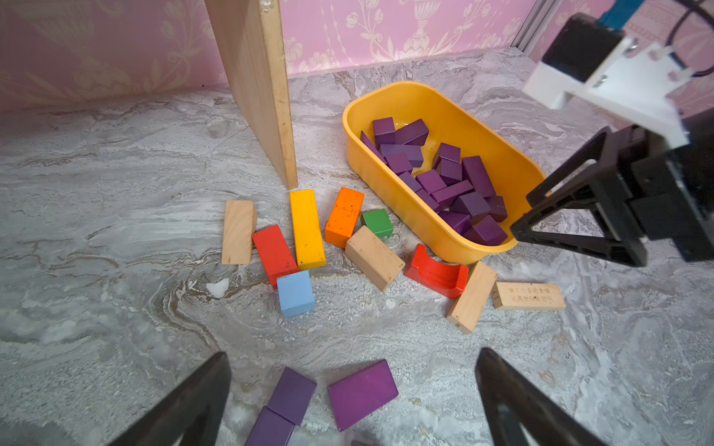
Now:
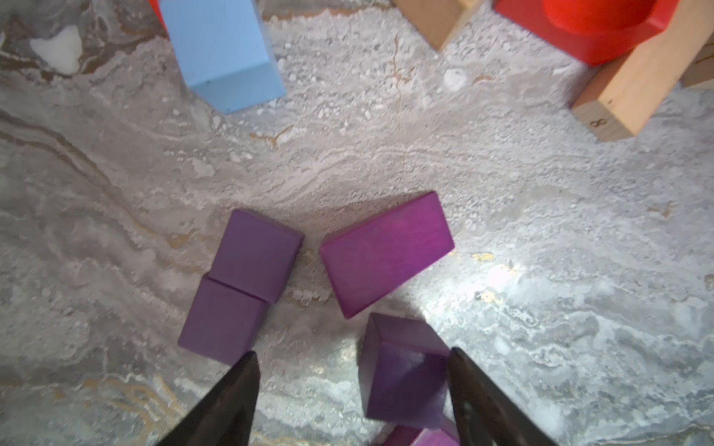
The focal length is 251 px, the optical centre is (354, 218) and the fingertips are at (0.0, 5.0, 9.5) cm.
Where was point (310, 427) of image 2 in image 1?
out of view
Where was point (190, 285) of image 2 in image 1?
[247, 418]
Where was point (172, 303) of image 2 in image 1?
[234, 431]
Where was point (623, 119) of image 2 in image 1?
[464, 324]
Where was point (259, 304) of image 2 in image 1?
[291, 426]
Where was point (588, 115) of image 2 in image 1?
[453, 321]
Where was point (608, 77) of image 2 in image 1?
[454, 305]
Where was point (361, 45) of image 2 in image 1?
[349, 288]
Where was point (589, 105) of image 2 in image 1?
[450, 316]
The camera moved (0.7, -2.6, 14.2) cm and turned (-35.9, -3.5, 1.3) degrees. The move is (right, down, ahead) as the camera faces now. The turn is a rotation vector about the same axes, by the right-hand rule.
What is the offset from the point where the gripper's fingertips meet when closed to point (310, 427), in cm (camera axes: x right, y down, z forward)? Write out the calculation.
Match in image 1: out of view, so can't triangulate
Estimated depth ≈ 12.8 cm
Right of the camera ≈ -2.3 cm
Down from the camera ≈ 10.0 cm
From the fingertips = (right, down, depth) - fingertips = (-2.3, 10.0, 12.8) - (0.0, 5.0, 9.5) = (-2.3, 5.0, 3.3) cm
Would the fingertips close on that exact spot? no
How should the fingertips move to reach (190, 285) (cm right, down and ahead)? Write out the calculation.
Match in image 1: (247, 418)
Lens distortion: small
Without the rotation = (247, 418) rotated by (35.9, 3.5, -1.3) degrees = (288, 230)
Parallax in x = 288 - 190 = 98 px
Pixels from centre = 288 - 354 = -66 px
Depth = (focal length * move right - pixels from centre * move ahead) / parallax = (251 * 0.7 - (-66) * 14.2) / 98 = (175.7 - (-937.2)) / 98 = 1112.9 / 98 = 11.4 cm
Right of the camera ≈ -7.5 cm
Down from the camera ≈ 2.8 cm
From the fingertips = (right, down, depth) - fingertips = (-7.5, 2.8, 11.4) - (0.0, 5.0, 9.5) = (-7.5, -2.2, 1.9) cm
Would the fingertips close on that exact spot? no
